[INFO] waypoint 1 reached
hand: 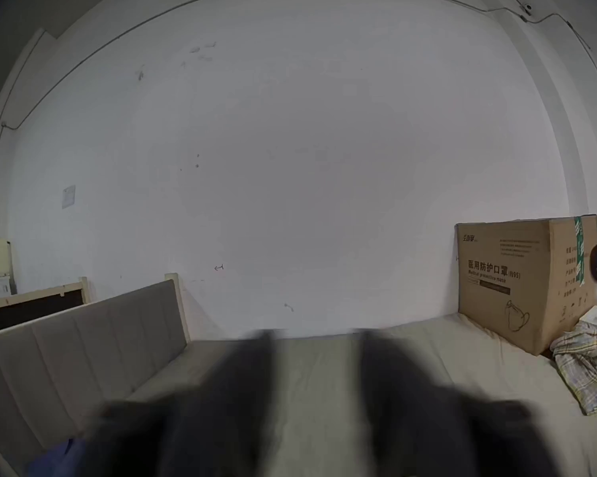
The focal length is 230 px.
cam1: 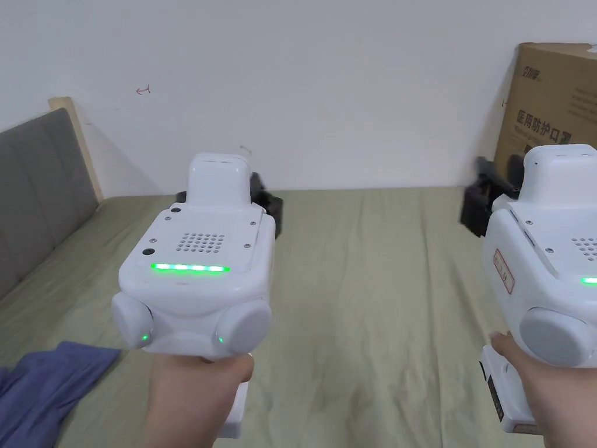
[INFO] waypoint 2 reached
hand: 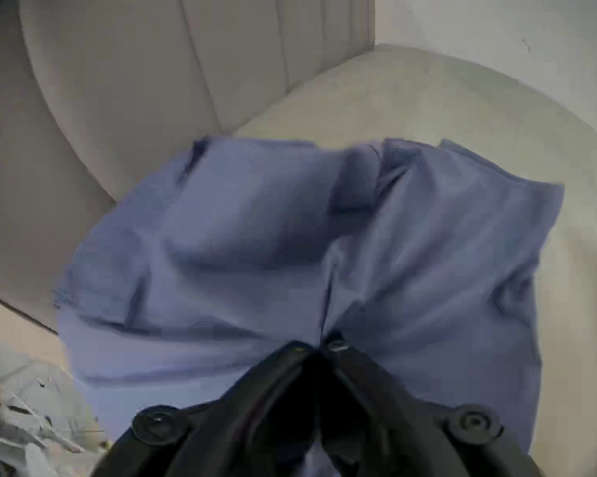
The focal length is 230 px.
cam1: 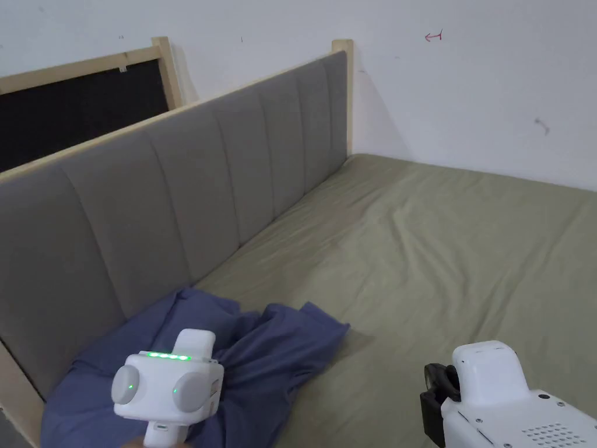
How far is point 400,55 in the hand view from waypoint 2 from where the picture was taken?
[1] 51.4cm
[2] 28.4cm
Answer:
1
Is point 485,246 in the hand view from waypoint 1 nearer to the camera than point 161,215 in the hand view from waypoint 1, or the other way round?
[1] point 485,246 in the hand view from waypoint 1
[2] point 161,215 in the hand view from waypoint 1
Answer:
1
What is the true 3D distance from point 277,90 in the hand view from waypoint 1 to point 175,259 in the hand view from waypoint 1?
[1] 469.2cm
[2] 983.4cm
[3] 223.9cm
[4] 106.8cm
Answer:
4
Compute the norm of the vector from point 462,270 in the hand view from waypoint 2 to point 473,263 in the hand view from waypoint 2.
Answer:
1.4cm
